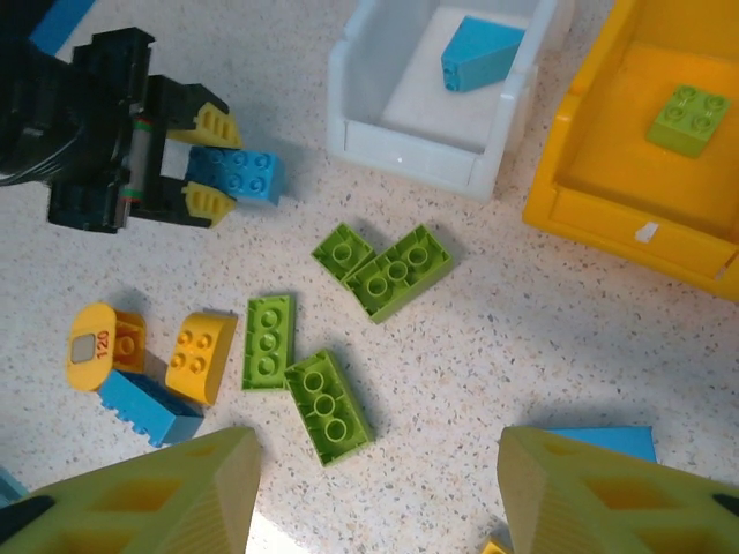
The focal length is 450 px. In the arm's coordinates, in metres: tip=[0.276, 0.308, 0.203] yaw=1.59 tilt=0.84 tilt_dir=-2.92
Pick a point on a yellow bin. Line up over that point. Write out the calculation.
Yellow bin: at (624, 221)
Spot straight below the gripper: (449, 449)
Offset right in the picture ≈ 0.105 m
Offset up in the picture ≈ 0.115 m
Picture right, in the arm's axes = (cos(yaw), sin(yaw)) = (cos(1.59), sin(1.59)) = (-0.019, 1.000)
Picture up, in the arm's axes = (-sin(yaw), cos(yaw)) = (-1.000, -0.019)
Move = offset right * picture right + offset up * picture up = 0.105 * (-0.019, 1.000) + 0.115 * (-1.000, -0.019) = (-0.117, 0.103) m
New position = tip + move = (0.276, 0.308) + (-0.117, 0.103) = (0.159, 0.411) m
Length of the move = sqrt((-0.117)^2 + 0.103^2) = 0.156 m
Lined up before the move (within 0.02 m)? 0.156 >= 0.02, so no
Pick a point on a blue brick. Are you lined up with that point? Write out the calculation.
Blue brick: at (244, 173)
Spot straight below the gripper: (449, 449)
Offset right in the picture ≈ -0.118 m
Offset up in the picture ≈ 0.172 m
Picture right, in the arm's axes = (cos(yaw), sin(yaw)) = (cos(1.59), sin(1.59)) = (-0.019, 1.000)
Picture up, in the arm's axes = (-sin(yaw), cos(yaw)) = (-1.000, -0.019)
Move = offset right * picture right + offset up * picture up = -0.118 * (-0.019, 1.000) + 0.172 * (-1.000, -0.019) = (-0.170, -0.121) m
New position = tip + move = (0.276, 0.308) + (-0.170, -0.121) = (0.106, 0.187) m
Length of the move = sqrt((-0.170)^2 + (-0.121)^2) = 0.209 m
Lined up (within 0.02 m)? 0.209 >= 0.02, so no
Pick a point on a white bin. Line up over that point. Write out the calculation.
White bin: at (416, 156)
Spot straight below the gripper: (449, 449)
Offset right in the picture ≈ -0.006 m
Offset up in the picture ≈ 0.176 m
Picture right, in the arm's axes = (cos(yaw), sin(yaw)) = (cos(1.59), sin(1.59)) = (-0.019, 1.000)
Picture up, in the arm's axes = (-sin(yaw), cos(yaw)) = (-1.000, -0.019)
Move = offset right * picture right + offset up * picture up = -0.006 * (-0.019, 1.000) + 0.176 * (-1.000, -0.019) = (-0.176, -0.009) m
New position = tip + move = (0.276, 0.308) + (-0.176, -0.009) = (0.100, 0.299) m
Length of the move = sqrt((-0.176)^2 + (-0.009)^2) = 0.176 m
Lined up before the move (within 0.02 m)? 0.176 >= 0.02, so no
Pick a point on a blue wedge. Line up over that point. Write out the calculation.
Blue wedge: at (479, 52)
Spot straight below the gripper: (449, 449)
Offset right in the picture ≈ 0.042 m
Offset up in the picture ≈ 0.255 m
Picture right, in the arm's axes = (cos(yaw), sin(yaw)) = (cos(1.59), sin(1.59)) = (-0.019, 1.000)
Picture up, in the arm's axes = (-sin(yaw), cos(yaw)) = (-1.000, -0.019)
Move = offset right * picture right + offset up * picture up = 0.042 * (-0.019, 1.000) + 0.255 * (-1.000, -0.019) = (-0.256, 0.037) m
New position = tip + move = (0.276, 0.308) + (-0.256, 0.037) = (0.020, 0.345) m
Length of the move = sqrt((-0.256)^2 + 0.037^2) = 0.259 m
Lined up before the move (within 0.02 m)? 0.259 >= 0.02, so no
